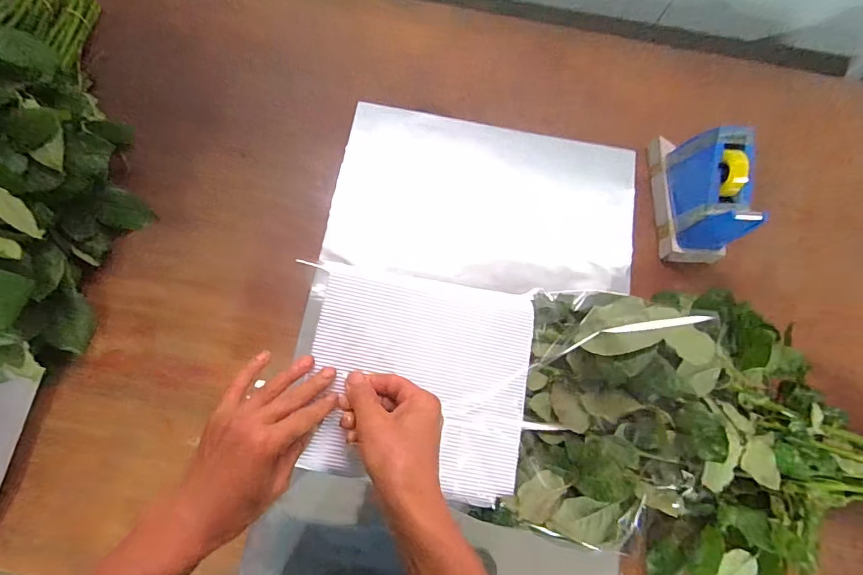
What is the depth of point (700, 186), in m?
0.549
